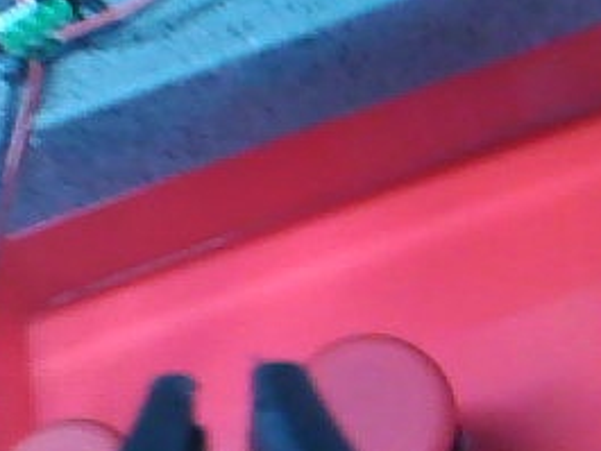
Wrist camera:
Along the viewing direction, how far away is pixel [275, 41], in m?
0.292
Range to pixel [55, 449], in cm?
25.8
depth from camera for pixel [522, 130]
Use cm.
36.4
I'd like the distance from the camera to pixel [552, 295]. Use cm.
33.9
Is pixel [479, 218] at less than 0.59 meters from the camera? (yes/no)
yes
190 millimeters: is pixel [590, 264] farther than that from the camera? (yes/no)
yes
